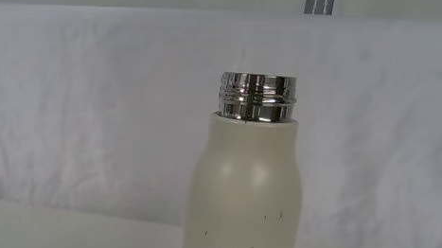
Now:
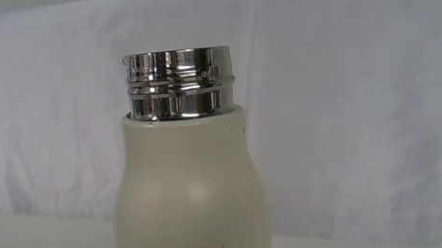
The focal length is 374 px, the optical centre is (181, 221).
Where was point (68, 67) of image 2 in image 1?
[64, 64]
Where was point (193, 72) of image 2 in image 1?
[273, 91]
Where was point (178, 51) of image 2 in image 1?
[265, 76]
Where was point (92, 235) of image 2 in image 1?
[72, 224]
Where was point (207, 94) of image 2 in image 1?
[279, 108]
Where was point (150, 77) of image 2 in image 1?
[242, 90]
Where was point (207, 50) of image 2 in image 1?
[285, 79]
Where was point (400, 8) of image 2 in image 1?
[358, 59]
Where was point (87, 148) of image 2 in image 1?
[72, 142]
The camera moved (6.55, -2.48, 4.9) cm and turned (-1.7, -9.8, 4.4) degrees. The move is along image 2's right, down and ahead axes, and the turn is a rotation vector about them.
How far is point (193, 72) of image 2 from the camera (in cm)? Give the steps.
Same point in image 1: (273, 91)
Lens distortion: small
With the camera's turn undone = (273, 91) rotated by (1.7, 9.8, -4.4) degrees = (334, 61)
Parallax in x = 334 - 193 = 141 px
Pixels from centre = 334 - 181 = 153 px
Depth = (focal length * move right - pixels from centre * move ahead) / parallax = (374 * 6.55 - 153 * 4.9) / 141 = (2449.7 - 749.7) / 141 = 1700 / 141 = 12.1 cm
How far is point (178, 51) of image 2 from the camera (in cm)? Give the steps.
Same point in image 1: (265, 76)
Lens distortion: small
With the camera's turn undone = (265, 76) rotated by (1.7, 9.8, -4.4) degrees = (324, 46)
Parallax in x = 324 - 178 = 146 px
Pixels from centre = 324 - 181 = 143 px
Depth = (focal length * move right - pixels from centre * move ahead) / parallax = (374 * 6.55 - 143 * 4.9) / 146 = (2449.7 - 700.7) / 146 = 1749 / 146 = 12.0 cm
